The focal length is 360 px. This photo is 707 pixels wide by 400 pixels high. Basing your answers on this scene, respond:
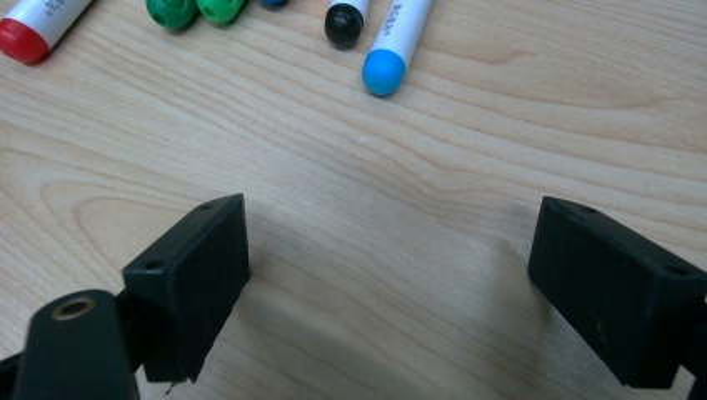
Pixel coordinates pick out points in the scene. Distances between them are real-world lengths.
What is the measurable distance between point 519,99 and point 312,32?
8.6 centimetres

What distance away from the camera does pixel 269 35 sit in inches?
5.83

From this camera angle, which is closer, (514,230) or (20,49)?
(514,230)

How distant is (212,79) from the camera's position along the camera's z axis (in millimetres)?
137

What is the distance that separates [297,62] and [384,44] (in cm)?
3.7

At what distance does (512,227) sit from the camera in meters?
0.11

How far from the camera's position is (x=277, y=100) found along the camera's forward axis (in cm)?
13.1

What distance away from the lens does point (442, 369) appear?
3.53 inches

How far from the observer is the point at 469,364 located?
3.55 inches

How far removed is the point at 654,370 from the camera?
0.199ft

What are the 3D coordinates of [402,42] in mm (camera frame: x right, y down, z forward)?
(17, -54, 124)

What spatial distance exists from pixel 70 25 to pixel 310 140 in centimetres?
12.2

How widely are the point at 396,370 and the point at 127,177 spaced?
10.1 centimetres

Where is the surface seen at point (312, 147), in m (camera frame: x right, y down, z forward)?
(-0.013, -0.017, 0.121)

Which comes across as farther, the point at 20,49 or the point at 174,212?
the point at 20,49

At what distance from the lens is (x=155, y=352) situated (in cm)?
6.0

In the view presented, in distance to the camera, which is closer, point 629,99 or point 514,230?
point 514,230

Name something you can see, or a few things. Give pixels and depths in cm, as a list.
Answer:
- red marker (32, 25): 13.4 cm
